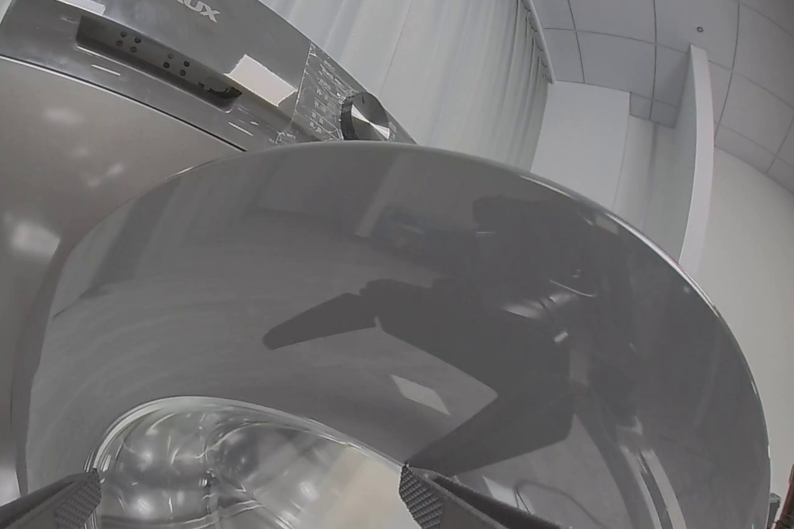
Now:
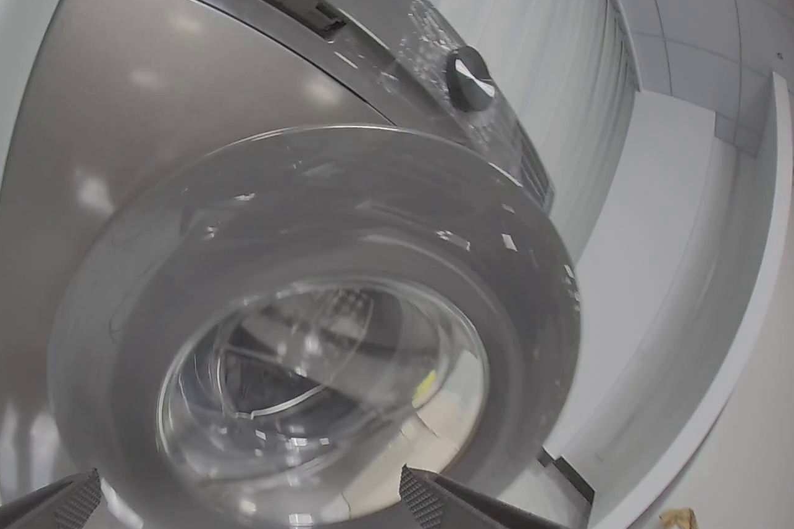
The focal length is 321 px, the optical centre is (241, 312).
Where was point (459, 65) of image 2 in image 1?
[355, 111]
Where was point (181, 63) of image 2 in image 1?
[91, 150]
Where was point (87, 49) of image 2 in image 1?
[3, 144]
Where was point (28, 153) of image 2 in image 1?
out of view
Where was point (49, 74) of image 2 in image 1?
out of view
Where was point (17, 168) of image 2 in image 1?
out of view
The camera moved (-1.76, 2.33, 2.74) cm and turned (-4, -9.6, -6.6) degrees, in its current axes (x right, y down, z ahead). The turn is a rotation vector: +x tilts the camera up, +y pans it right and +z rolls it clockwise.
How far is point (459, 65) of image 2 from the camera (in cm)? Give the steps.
Match in image 1: (355, 111)
Lens distortion: too large to triangulate
Estimated depth: about 19.3 cm
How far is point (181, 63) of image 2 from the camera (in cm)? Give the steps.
Match in image 1: (91, 150)
Lens distortion: too large to triangulate
Estimated depth: about 16.5 cm
